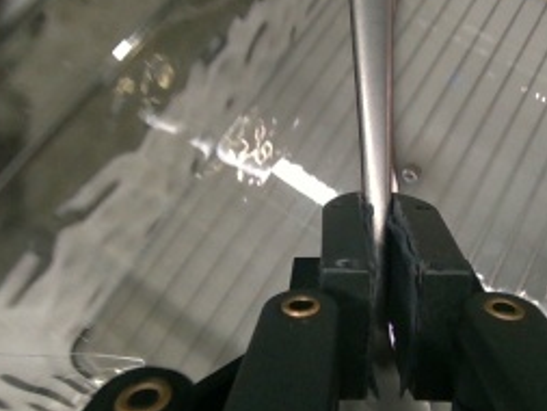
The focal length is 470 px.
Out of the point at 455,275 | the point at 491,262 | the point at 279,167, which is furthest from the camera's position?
the point at 279,167

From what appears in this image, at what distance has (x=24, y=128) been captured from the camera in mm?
154

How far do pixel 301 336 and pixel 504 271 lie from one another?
13.1cm

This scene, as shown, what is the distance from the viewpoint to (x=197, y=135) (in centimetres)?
18.4

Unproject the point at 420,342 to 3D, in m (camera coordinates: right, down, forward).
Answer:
(0.024, 0.022, 0.074)

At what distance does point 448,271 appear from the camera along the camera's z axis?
0.073 meters

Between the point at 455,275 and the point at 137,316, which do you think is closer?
the point at 455,275

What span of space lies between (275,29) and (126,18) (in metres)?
0.059

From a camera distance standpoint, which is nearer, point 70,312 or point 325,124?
point 70,312

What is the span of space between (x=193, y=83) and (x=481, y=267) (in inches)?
4.85

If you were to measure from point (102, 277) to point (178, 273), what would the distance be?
2.6 cm

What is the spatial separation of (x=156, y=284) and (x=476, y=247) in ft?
0.399

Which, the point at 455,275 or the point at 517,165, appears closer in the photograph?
the point at 455,275

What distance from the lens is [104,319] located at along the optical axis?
181 millimetres

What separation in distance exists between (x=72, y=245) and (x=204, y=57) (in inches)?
2.90

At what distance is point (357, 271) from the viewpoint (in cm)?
7.5

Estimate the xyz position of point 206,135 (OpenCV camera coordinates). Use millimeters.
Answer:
(-26, -28, 190)

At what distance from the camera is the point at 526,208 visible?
17.3cm

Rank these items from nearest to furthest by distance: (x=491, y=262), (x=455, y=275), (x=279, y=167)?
(x=455, y=275)
(x=491, y=262)
(x=279, y=167)

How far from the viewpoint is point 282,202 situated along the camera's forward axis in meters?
0.187

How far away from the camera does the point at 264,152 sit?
194mm

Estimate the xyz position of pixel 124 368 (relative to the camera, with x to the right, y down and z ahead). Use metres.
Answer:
(-0.052, 0.058, 0.174)

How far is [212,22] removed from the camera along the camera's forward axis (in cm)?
15.5
